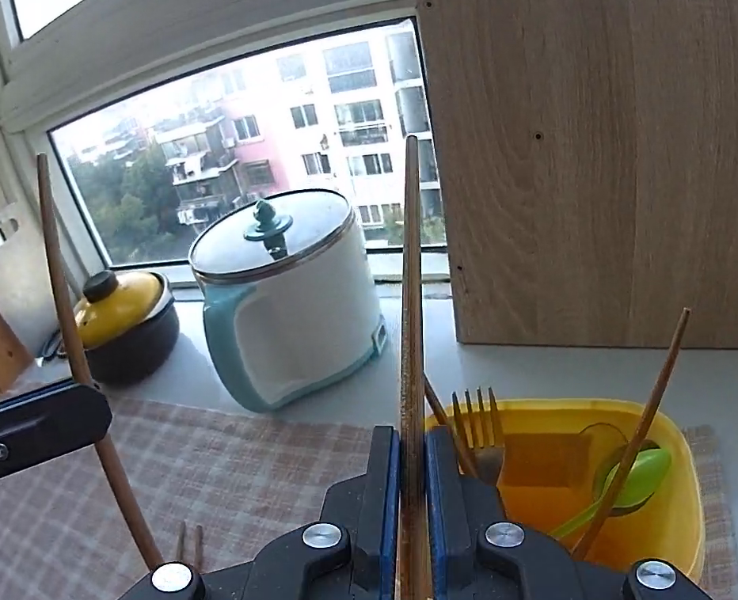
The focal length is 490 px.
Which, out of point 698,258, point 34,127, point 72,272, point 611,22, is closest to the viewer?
point 611,22

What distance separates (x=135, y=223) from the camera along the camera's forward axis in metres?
0.736

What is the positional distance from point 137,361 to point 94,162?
367mm

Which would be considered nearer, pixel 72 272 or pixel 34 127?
pixel 34 127

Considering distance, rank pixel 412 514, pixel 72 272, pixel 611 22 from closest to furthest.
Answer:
pixel 412 514, pixel 611 22, pixel 72 272

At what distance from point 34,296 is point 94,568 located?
515mm

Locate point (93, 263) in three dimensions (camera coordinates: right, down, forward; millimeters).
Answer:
(-499, -67, 777)

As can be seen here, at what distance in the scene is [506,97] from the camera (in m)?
0.362

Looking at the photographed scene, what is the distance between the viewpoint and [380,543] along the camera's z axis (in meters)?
0.075

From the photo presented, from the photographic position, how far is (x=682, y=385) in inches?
14.56

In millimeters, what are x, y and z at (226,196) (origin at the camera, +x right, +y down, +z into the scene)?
(-201, -145, 655)

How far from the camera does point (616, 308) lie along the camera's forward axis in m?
0.412

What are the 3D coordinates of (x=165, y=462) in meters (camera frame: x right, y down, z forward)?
(-0.205, 0.158, 0.434)

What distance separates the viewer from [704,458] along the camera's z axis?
299mm

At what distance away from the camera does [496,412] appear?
23.6 centimetres

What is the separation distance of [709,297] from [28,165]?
0.949 metres

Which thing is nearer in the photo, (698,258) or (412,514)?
(412,514)

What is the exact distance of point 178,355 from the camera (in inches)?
23.06

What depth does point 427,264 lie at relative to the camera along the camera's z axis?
588 mm

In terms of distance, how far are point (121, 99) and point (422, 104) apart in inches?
16.50

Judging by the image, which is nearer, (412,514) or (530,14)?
(412,514)

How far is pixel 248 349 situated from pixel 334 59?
1.080ft

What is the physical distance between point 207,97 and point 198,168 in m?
0.108
